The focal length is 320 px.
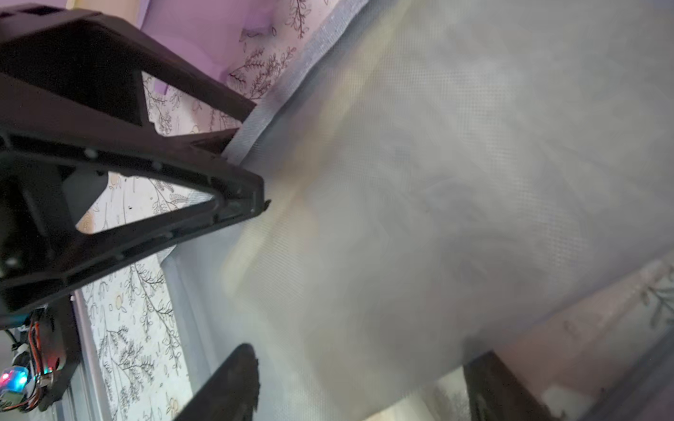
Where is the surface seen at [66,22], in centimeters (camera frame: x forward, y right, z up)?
(12.6, -10.4, 6.8)

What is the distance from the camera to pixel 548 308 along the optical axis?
89mm

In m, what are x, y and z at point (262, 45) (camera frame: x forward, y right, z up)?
(0.170, -0.040, 0.084)

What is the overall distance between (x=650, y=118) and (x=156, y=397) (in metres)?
0.269

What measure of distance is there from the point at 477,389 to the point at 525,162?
6.2cm

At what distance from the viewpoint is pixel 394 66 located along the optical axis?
0.392ft

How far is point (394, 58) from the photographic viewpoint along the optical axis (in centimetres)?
11.9

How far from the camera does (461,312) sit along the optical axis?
10.3 centimetres

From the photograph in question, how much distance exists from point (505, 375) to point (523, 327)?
19 mm

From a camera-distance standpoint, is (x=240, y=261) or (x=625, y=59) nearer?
(x=625, y=59)

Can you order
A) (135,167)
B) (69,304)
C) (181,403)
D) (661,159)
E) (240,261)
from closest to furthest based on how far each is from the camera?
(661,159), (135,167), (240,261), (181,403), (69,304)

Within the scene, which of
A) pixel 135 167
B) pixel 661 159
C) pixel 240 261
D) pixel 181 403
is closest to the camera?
pixel 661 159

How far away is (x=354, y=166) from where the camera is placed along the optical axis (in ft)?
0.424

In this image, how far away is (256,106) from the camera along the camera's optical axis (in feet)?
0.484

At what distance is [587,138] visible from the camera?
0.083 metres

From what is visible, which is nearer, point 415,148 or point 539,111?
point 539,111

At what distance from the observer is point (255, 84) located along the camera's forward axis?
17.2 cm

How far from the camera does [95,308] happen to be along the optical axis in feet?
0.920

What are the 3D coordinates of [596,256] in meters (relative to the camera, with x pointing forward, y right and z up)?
(0.082, 0.070, -0.011)

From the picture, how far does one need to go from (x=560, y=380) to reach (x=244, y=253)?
138 mm

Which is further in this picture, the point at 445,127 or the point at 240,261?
the point at 240,261

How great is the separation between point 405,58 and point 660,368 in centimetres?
11.1

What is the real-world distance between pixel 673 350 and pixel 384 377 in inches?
3.20
